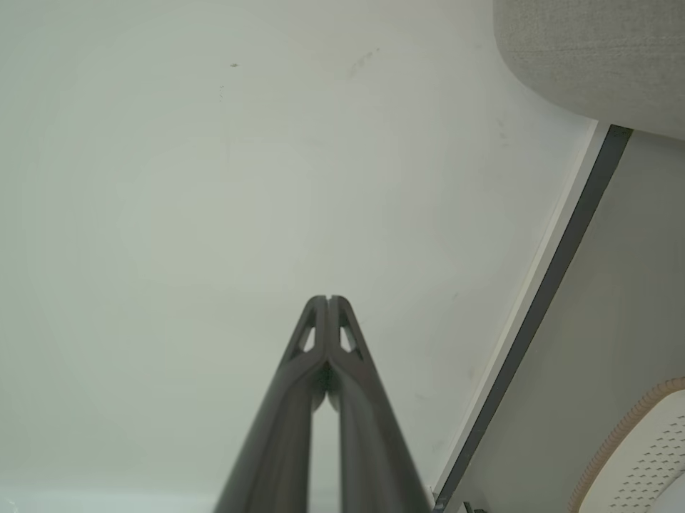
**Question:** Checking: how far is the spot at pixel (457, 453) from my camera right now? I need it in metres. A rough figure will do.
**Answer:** around 0.83 metres

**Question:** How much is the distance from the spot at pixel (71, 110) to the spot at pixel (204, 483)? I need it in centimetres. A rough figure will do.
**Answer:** around 86 centimetres

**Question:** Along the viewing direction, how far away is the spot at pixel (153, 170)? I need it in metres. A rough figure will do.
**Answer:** around 0.51 metres

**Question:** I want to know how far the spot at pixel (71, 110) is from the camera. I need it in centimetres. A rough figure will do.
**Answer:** around 46 centimetres

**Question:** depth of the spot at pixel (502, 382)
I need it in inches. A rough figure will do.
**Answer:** around 29 inches

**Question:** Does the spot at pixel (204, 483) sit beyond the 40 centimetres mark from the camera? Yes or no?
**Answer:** yes

